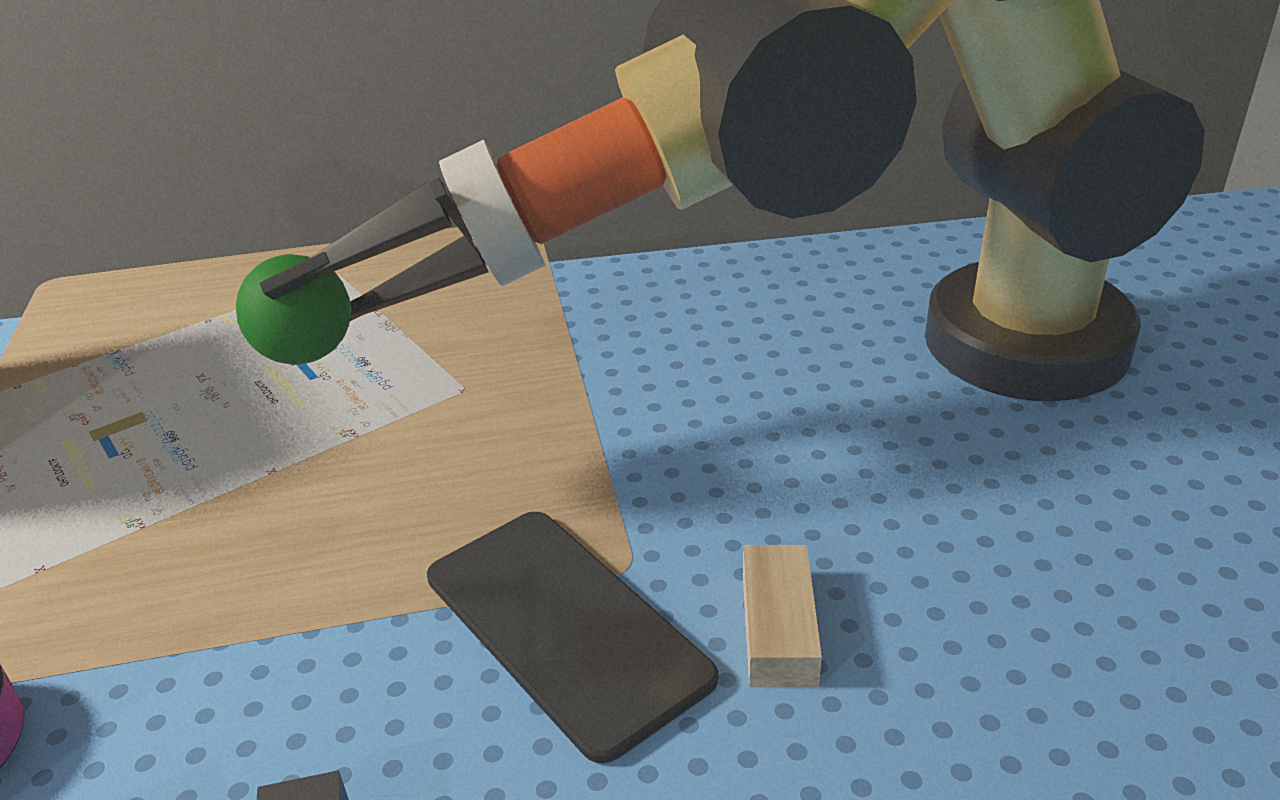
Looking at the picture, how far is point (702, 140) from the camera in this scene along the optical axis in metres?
0.520

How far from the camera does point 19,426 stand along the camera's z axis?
714mm

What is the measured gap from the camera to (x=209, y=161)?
114.2 centimetres

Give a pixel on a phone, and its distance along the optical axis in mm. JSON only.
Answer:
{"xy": [573, 635], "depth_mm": 537}

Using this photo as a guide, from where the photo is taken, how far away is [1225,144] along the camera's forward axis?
130.9 cm

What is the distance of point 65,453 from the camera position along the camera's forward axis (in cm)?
68.8

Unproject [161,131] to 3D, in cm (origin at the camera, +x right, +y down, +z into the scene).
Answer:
(-49.6, -27.8, 111.7)

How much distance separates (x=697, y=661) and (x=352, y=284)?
0.472m

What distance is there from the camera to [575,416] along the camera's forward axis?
0.699m

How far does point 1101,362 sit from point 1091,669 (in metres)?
0.232

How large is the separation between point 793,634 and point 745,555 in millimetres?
58

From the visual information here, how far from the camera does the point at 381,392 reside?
72.9cm

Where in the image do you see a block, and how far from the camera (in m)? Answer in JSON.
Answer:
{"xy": [780, 617], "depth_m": 0.524}

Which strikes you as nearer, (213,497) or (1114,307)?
(213,497)

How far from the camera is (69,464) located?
0.679 m

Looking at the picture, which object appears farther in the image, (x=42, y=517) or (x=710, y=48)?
(x=42, y=517)

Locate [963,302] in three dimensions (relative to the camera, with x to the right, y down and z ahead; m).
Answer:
(0.219, -0.066, 0.728)

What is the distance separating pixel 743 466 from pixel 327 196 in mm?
719

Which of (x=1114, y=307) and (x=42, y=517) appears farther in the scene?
(x=1114, y=307)
